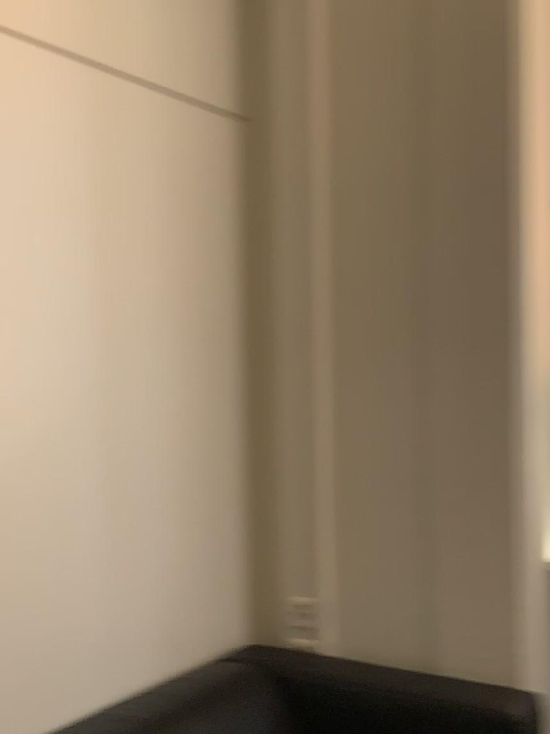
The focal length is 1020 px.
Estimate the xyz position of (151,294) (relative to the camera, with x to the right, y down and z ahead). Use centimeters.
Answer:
(-31, -18, 256)

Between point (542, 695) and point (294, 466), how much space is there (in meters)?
0.89

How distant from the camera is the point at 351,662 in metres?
2.63

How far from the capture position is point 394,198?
109 inches

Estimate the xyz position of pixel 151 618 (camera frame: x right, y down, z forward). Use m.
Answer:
(-0.31, 0.63, 2.53)

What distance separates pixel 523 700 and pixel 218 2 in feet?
6.52

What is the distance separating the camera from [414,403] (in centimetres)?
274

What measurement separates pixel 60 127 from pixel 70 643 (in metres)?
1.16

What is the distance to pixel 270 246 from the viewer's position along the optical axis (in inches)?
114

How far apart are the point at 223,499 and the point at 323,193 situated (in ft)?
2.93

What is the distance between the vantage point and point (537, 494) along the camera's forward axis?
2595 millimetres

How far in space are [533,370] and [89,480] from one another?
3.73 feet

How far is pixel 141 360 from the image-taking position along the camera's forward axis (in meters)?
2.52

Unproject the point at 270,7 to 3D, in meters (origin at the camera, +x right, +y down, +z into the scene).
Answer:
(-0.01, -1.01, 2.91)

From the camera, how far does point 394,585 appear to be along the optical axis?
109 inches

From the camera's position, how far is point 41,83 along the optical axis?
2.23 meters

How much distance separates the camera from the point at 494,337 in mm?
2594
